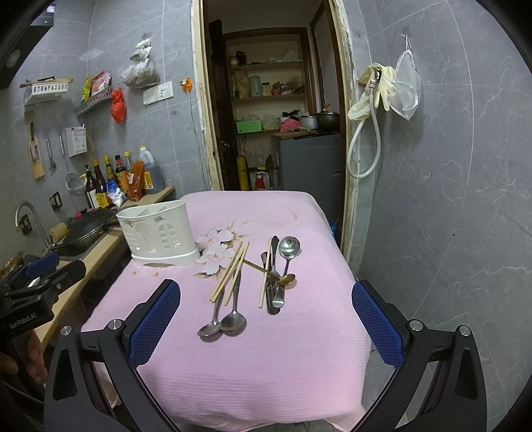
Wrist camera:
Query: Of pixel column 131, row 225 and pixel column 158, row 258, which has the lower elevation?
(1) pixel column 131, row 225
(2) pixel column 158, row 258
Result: 2
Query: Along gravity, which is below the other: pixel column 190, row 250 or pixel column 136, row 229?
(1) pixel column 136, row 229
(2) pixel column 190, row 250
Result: 2
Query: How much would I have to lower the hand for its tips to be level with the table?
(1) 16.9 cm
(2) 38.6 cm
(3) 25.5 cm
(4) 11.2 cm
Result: 1
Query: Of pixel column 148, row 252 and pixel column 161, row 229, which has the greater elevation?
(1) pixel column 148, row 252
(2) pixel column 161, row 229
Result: 2
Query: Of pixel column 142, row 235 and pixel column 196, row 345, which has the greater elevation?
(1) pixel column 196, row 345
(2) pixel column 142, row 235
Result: 2
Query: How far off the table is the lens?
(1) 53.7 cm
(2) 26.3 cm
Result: 2
